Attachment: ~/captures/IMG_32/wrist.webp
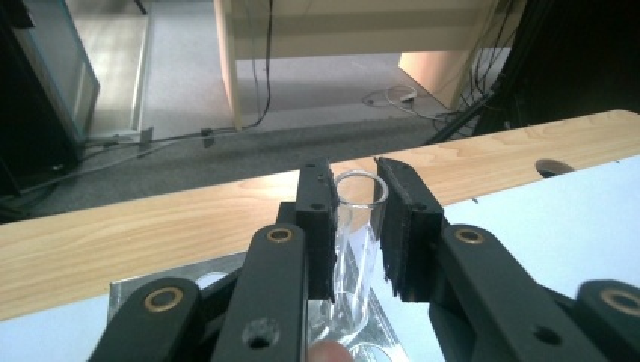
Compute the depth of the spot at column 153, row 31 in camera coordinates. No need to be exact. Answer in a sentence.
The camera is 2.5 m from the spot at column 153, row 31.

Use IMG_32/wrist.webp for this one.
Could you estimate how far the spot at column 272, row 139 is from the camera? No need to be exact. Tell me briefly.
Approximately 1.5 m.

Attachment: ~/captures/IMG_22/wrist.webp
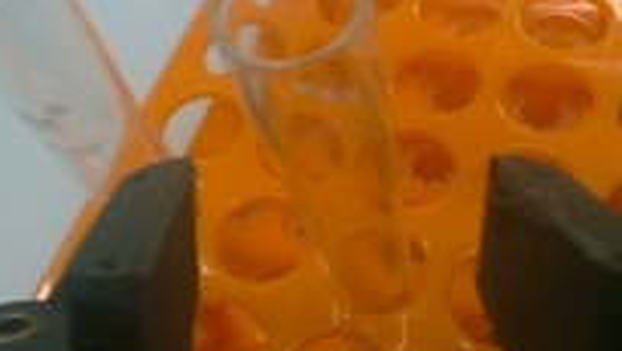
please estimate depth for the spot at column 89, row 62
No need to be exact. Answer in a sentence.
It's roughly 0.1 m from the lens.

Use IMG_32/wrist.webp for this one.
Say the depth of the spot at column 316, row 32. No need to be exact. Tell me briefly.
Depth: 1.4 m.

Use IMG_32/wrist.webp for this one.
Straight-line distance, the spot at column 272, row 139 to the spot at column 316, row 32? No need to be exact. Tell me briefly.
Around 0.5 m, point to point.

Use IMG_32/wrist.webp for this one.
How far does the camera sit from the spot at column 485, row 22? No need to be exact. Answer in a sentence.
I'd estimate 1.5 m.

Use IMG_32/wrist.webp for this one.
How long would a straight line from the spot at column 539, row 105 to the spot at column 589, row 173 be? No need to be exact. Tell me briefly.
Straight line: 1.1 m.

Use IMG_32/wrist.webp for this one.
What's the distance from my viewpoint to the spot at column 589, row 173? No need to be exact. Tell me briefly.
Roughly 0.3 m from the viewpoint.

